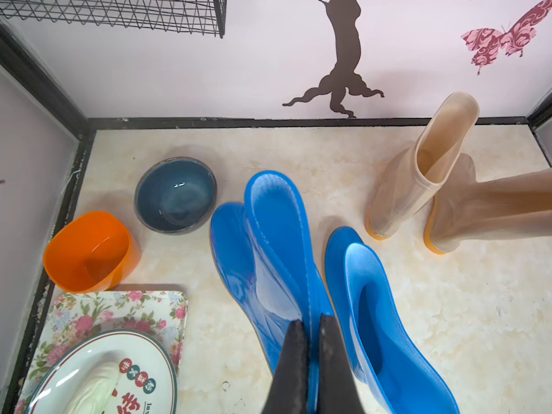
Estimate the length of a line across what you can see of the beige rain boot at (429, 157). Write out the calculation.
Real size ≈ 28.4 cm
Edges: (366, 229), (477, 104)
Apparent size = sqrt((477 - 366)^2 + (229 - 104)^2) = 167 px
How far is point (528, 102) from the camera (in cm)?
77.0
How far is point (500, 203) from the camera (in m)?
0.474
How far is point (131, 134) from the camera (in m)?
0.595
